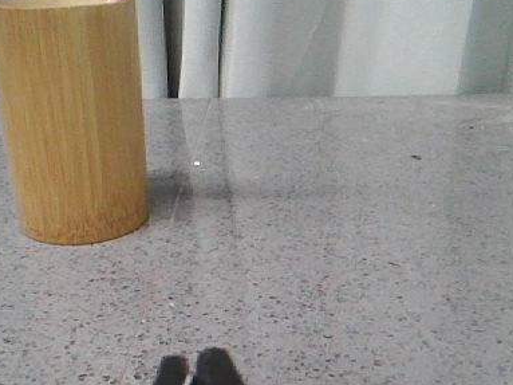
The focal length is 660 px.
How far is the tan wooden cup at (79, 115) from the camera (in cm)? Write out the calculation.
Actual span ≈ 7.5 cm
Edge pixels: (2, 124), (141, 109)
Apparent span = sqrt((141 - 2)^2 + (124 - 109)^2) = 140 px
Depth = focal length * actual span / apparent span = 660 * 7.5 / 140 = 35.4 cm
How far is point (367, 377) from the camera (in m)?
0.257
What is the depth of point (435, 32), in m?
0.640
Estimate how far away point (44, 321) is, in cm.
30.2
